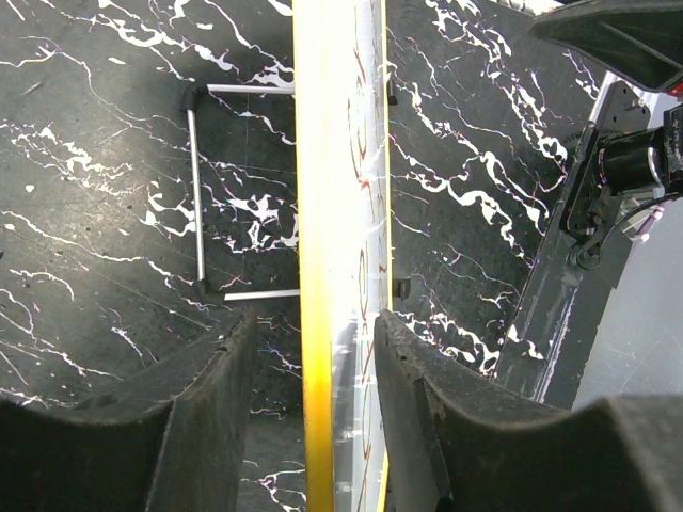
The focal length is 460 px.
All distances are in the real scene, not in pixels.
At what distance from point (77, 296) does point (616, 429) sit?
1.053ft

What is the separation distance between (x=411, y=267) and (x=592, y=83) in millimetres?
322

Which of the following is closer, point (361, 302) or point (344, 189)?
point (344, 189)

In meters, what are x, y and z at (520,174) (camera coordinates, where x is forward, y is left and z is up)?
(0.473, -0.180, 0.082)

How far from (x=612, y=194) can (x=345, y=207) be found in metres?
0.508

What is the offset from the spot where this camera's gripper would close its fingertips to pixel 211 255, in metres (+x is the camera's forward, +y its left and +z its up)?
(0.181, 0.085, 0.019)

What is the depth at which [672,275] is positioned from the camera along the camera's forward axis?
596 mm

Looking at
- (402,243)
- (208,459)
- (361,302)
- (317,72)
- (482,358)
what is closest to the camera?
(208,459)

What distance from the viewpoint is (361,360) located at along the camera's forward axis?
144 mm

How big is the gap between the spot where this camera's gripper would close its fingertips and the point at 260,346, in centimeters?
21.1

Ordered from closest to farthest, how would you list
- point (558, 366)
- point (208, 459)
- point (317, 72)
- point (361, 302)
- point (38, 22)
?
point (208, 459) < point (317, 72) < point (361, 302) < point (38, 22) < point (558, 366)

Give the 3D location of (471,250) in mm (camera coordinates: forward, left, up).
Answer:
(442, -122, 5)

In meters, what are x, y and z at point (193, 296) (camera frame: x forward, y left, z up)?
(0.324, 0.105, -0.029)

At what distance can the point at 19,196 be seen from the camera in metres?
0.276

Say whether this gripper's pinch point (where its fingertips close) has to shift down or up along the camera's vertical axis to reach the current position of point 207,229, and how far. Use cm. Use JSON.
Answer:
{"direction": "up", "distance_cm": 3.8}

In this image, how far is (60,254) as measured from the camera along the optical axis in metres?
0.286

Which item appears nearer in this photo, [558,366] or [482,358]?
[482,358]

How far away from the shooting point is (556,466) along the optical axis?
0.039 m

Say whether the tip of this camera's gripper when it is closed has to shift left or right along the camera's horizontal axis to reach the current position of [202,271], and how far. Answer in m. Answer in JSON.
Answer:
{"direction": "left", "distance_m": 0.090}

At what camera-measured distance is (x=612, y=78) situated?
545 millimetres

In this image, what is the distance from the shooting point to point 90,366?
0.960ft

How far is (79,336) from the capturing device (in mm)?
290

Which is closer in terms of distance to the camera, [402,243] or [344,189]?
[344,189]

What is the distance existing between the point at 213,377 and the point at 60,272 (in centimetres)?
25.5

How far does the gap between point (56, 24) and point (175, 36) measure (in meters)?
0.075

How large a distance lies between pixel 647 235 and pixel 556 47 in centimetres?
25.2

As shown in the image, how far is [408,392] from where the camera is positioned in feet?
0.269
